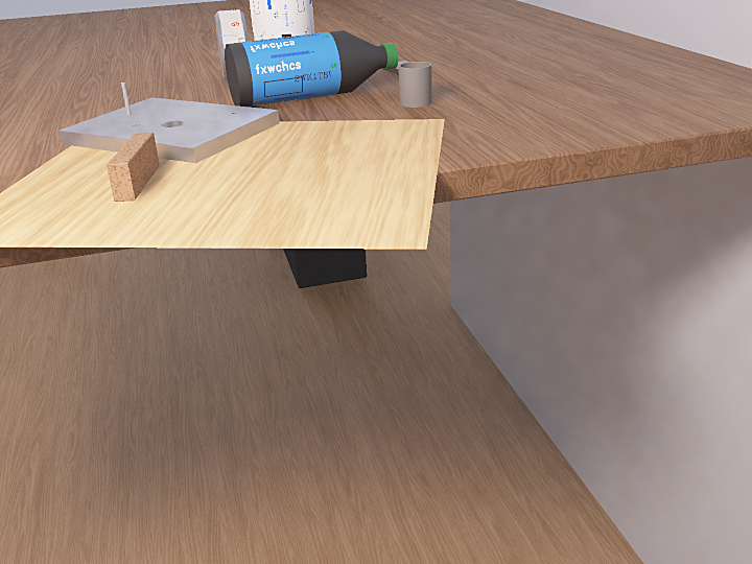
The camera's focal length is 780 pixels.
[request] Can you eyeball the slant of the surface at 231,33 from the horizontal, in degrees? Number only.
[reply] 61
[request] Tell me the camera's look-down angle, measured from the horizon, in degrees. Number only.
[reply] 27
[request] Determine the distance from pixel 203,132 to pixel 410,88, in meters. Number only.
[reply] 0.231
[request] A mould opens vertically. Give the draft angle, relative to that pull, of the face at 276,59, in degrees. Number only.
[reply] 33
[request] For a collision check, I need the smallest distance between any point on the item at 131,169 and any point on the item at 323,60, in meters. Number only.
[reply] 0.173
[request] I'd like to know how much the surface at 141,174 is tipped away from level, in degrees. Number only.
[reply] 90
